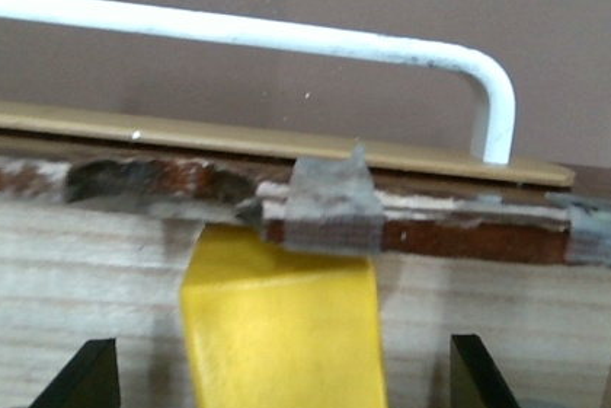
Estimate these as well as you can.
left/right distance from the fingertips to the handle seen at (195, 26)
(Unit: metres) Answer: left 0.021
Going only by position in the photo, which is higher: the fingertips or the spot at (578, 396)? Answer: the fingertips
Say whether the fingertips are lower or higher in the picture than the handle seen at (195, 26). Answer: lower
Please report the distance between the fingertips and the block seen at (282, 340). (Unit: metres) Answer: 0.029
